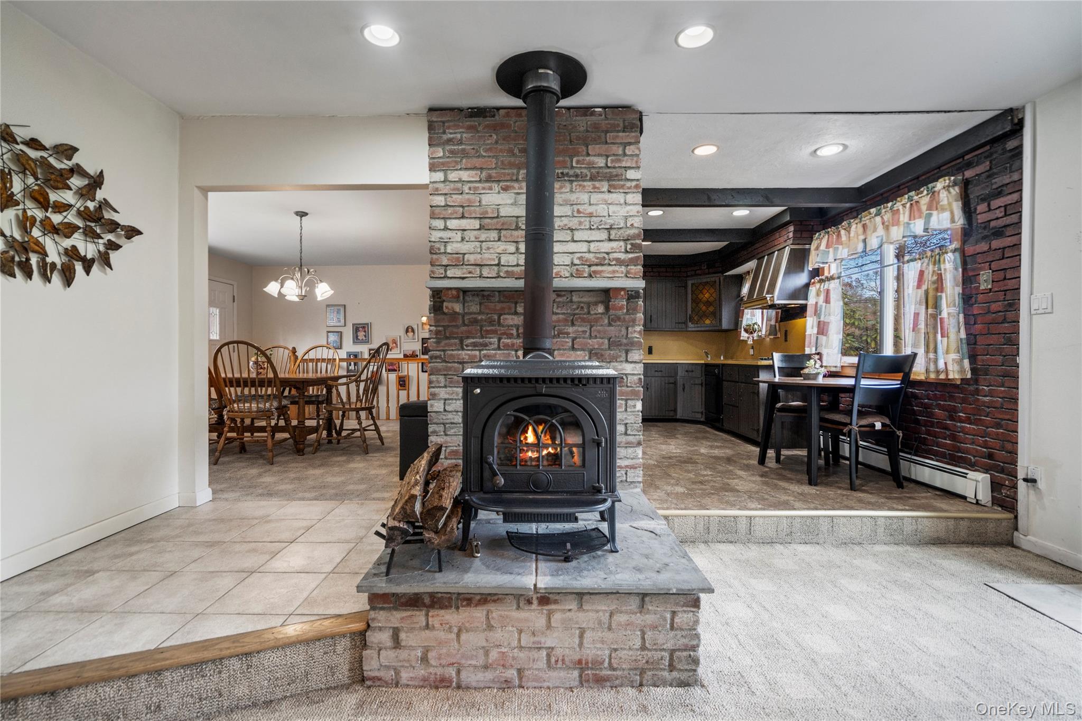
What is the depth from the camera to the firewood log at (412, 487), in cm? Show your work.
Edges: (429, 446), (404, 522)
Real size parallel to the image plane ≈ 32.9 cm
Size in pixels = √((429 − 404)² + (522 − 446)²) = 80 px
Focal length ≈ 480 px
Depth = focal length × real size ÷ size in pixels = 480 × 32.9 ÷ 80 = 197.4 cm
